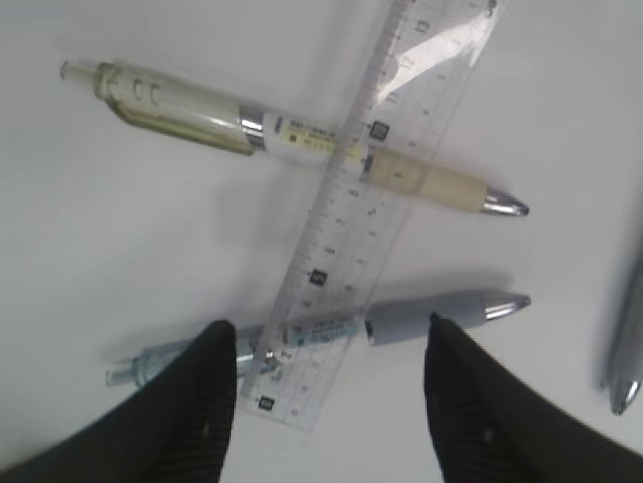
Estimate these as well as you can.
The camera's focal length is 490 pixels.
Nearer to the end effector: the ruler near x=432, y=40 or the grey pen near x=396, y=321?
The grey pen.

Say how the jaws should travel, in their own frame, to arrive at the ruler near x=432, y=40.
3.0 cm right, 7.1 cm up, 5.7 cm forward.

